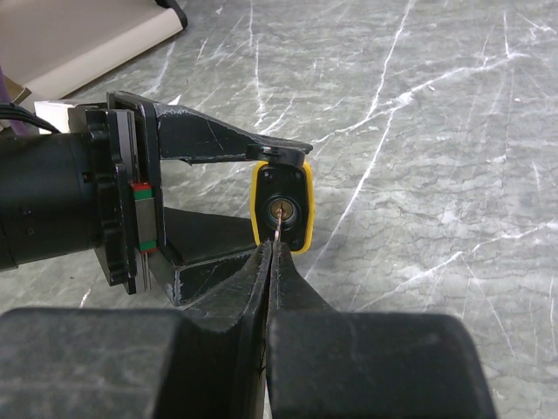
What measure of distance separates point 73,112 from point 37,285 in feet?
0.491

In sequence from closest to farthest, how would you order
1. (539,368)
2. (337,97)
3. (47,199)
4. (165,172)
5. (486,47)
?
(47,199), (539,368), (165,172), (337,97), (486,47)

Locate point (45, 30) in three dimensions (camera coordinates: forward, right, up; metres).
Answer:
(0.412, -0.291, 0.214)

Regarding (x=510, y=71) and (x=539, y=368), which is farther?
(x=510, y=71)

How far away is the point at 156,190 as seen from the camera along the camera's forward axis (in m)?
0.140

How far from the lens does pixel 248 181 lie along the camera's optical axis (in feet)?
0.942

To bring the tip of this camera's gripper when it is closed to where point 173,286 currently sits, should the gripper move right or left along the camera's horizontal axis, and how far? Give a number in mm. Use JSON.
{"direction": "left", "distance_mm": 47}

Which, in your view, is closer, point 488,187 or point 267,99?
point 488,187

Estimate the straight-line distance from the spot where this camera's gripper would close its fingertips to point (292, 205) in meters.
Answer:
0.027

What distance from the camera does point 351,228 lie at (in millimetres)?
253

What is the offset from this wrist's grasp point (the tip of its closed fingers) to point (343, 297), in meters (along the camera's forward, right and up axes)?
(0.075, 0.044, -0.040)

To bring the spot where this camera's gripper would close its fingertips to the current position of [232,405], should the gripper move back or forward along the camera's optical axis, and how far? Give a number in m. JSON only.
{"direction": "back", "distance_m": 0.087}

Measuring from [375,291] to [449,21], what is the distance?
0.362 metres

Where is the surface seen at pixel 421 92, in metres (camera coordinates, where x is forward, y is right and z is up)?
(0.337, 0.134, 0.114)

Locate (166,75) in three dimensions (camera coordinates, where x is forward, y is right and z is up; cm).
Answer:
(38.6, -13.4, 15.0)

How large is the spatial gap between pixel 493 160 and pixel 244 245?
0.227 meters

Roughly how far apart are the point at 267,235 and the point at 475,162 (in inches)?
8.04

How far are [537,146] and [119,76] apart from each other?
0.429 metres

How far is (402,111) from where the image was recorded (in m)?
0.323

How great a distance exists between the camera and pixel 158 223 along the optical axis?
145 mm

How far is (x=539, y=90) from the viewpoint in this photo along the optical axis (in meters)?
0.325

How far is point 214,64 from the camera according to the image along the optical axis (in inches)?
15.45

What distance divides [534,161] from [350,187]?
0.152 metres

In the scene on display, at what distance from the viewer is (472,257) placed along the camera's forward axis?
9.16 inches

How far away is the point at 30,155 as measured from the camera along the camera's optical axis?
0.138 meters

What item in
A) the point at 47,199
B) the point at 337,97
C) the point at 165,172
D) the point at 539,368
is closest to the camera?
the point at 47,199
